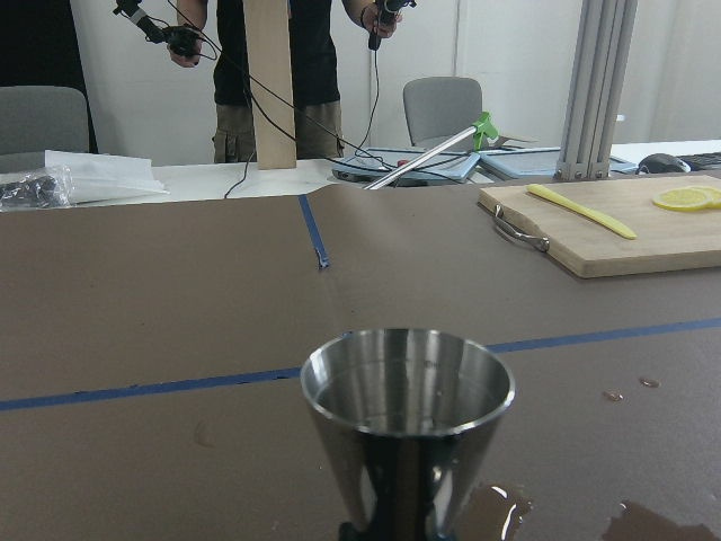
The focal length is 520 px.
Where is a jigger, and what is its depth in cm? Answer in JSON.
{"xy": [409, 402], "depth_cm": 19.5}
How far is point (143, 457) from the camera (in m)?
0.265
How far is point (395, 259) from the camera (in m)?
0.490
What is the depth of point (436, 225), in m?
0.573
